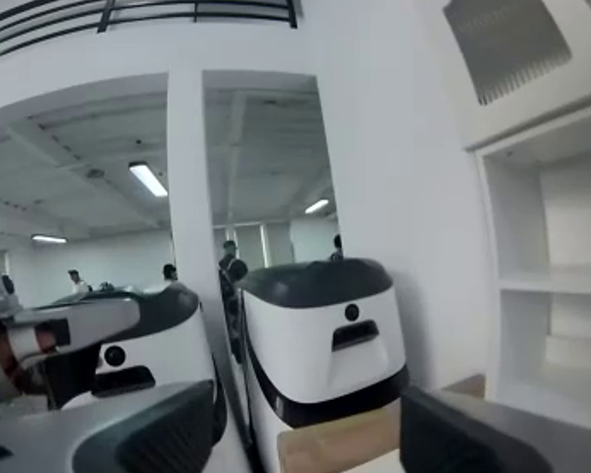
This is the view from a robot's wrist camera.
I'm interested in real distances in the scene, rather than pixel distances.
measured distance pixel (210, 79) to pixel (323, 436) ... 2.0 metres
pixel (462, 286) camera depth ... 0.7 metres
spatial distance pixel (111, 152) to pixel (386, 140) ... 2.9 metres
depth difference (pixel (286, 134) farther than pixel (386, 140)) ... 2.0 metres
distance pixel (462, 286) to pixel (286, 134) ... 2.8 metres
pixel (323, 436)/pixel (110, 156) closer to camera ... pixel (323, 436)
